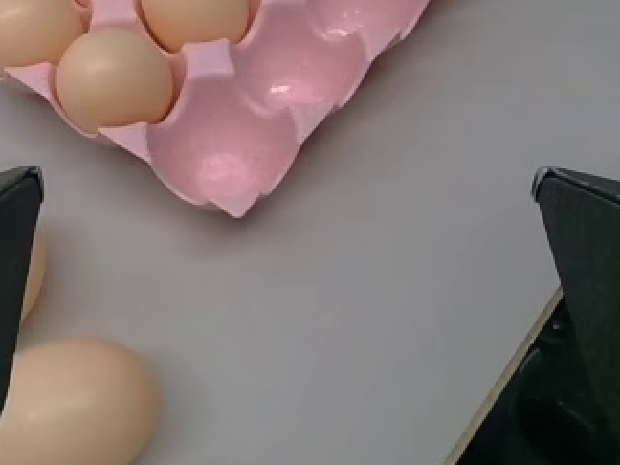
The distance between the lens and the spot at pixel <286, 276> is 25 cm.
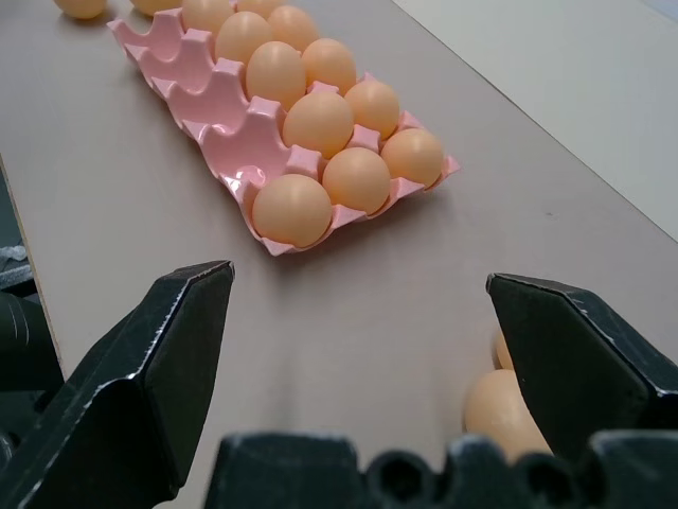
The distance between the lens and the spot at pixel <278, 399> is 18 cm.
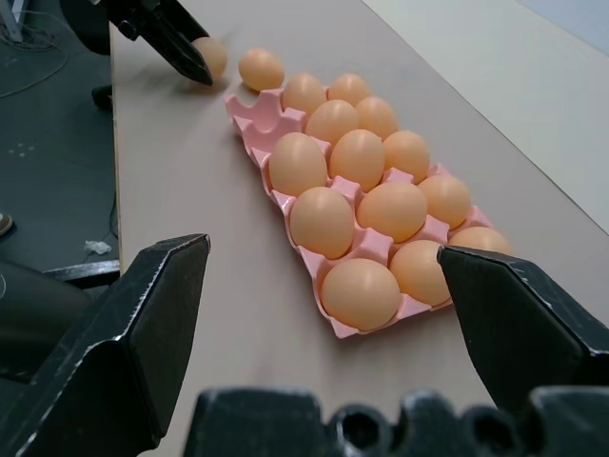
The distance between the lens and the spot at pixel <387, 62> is 47 cm.
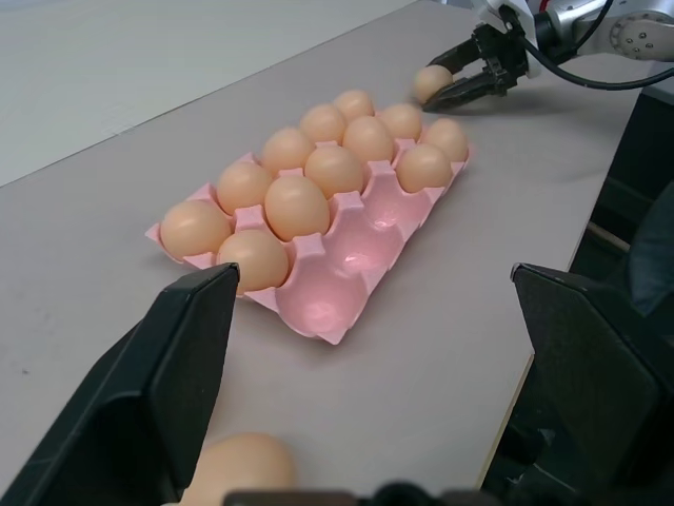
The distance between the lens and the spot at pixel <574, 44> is 38 cm.
